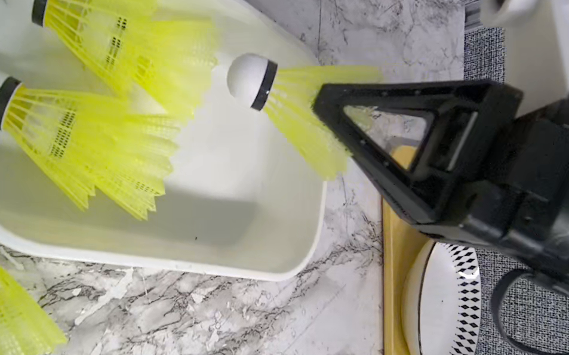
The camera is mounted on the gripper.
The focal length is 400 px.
[request] Which lies at the greater depth: point (240,174) or point (270,31)? Answer in a sentence.
[reply] That's point (240,174).
[request] Depth of point (395,33) from the viewer? Tell me briefly.
[reply] Estimated at 55.9 centimetres.
[request] So how far is point (171,193) from point (395,33)? Tell me briefly.
[reply] About 39.9 centimetres apart.
[request] Who's closer to the camera, point (202,21) or point (90,123)? Answer in a sentence.
[reply] Pretty sure it's point (90,123).
[request] Quick check: how far is point (270,31) from point (236,246)? Tell me briefly.
[reply] Just about 15.3 centimetres.
[request] From point (202,21), how far is point (90,123)? Tell me briefly.
[reply] Around 10.2 centimetres.
